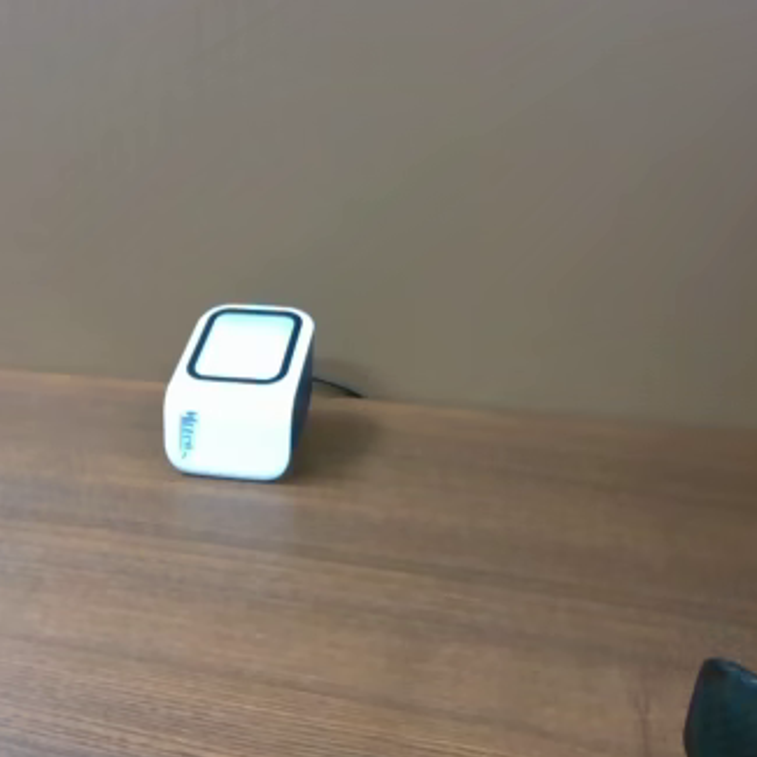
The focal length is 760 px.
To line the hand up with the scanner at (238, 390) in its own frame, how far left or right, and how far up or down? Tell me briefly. Move the gripper 60 mm left and 123 mm down.
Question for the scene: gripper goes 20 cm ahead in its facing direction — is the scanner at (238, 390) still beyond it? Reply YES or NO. YES.
